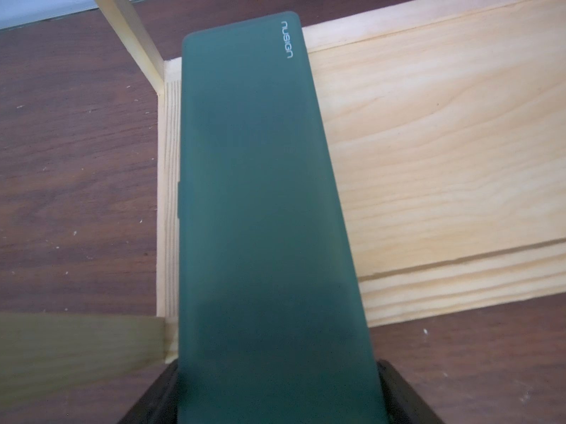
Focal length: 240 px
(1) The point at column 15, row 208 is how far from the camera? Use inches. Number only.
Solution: 6.9
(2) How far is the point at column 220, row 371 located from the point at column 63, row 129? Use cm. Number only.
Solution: 22.3
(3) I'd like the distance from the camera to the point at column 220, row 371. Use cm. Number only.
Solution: 8.2
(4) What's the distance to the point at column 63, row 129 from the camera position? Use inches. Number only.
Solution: 7.7
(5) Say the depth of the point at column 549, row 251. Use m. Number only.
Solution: 0.113
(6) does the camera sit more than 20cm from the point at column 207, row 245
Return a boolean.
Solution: false
